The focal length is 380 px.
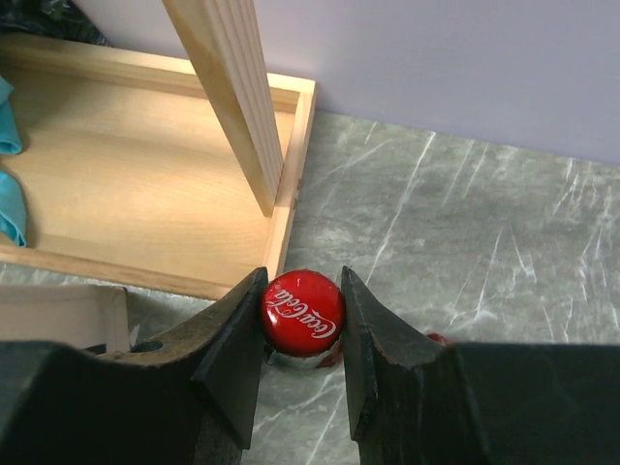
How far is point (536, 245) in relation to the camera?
0.415 meters

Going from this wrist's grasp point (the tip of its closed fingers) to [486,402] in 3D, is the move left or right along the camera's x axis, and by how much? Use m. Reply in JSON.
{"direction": "right", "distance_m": 0.019}

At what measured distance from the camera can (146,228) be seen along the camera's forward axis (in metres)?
0.404

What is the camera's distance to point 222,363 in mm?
40

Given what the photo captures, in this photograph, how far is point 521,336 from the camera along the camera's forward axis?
393 millimetres

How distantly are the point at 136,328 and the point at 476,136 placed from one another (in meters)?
0.428

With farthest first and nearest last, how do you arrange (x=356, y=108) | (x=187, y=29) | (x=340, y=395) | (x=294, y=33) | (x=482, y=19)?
1. (x=356, y=108)
2. (x=294, y=33)
3. (x=482, y=19)
4. (x=187, y=29)
5. (x=340, y=395)

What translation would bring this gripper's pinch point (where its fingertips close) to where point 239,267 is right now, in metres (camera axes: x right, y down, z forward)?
(-0.076, 0.020, 0.249)

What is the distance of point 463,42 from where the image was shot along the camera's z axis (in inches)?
12.48

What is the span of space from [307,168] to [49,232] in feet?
0.931

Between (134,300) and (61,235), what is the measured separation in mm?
105

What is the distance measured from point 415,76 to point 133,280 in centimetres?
32.8

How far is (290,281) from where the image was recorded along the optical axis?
4.81 inches

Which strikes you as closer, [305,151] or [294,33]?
[294,33]

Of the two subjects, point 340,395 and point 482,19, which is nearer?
point 340,395

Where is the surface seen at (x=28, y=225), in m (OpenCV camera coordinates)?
(-0.307, -0.006, 0.401)

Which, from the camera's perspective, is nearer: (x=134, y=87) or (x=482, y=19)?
(x=482, y=19)

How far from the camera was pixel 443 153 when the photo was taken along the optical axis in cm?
43.6

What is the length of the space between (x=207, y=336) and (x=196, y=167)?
14.63 inches

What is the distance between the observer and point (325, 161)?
431mm

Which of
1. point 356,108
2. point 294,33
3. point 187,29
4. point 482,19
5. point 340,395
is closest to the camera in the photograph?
point 340,395

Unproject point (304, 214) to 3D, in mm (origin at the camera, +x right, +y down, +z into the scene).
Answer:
(-14, -17, 417)

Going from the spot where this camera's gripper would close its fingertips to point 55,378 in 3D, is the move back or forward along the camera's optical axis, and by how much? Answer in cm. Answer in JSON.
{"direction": "back", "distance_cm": 11.7}

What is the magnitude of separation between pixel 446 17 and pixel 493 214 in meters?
0.216

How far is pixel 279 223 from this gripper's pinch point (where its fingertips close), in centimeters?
21.5

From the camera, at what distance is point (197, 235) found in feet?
1.325

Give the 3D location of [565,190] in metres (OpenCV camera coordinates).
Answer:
(0.282, -0.046, 0.429)
